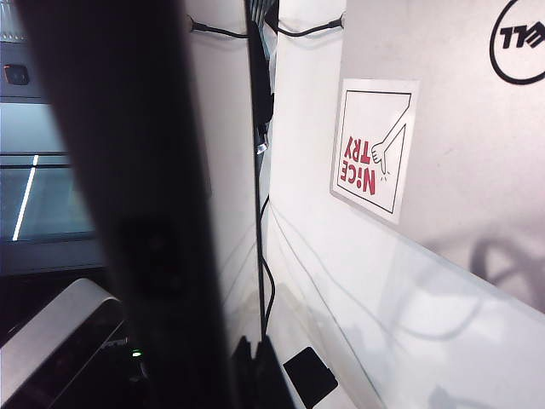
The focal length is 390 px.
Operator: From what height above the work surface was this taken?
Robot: 7.0 in.
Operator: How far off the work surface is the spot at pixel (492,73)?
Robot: 0.7 in.
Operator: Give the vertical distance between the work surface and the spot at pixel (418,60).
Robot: 0.8 in.
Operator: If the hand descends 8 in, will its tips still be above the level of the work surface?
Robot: Nope.
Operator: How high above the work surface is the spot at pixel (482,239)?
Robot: 0.7 in.
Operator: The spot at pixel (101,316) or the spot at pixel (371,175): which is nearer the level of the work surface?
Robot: The spot at pixel (371,175).
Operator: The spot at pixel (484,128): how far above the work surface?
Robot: 0.7 in.
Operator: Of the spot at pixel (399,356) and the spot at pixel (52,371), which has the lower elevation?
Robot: The spot at pixel (399,356).
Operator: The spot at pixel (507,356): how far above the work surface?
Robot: 0.0 in.
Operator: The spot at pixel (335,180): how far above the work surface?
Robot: 0.7 in.
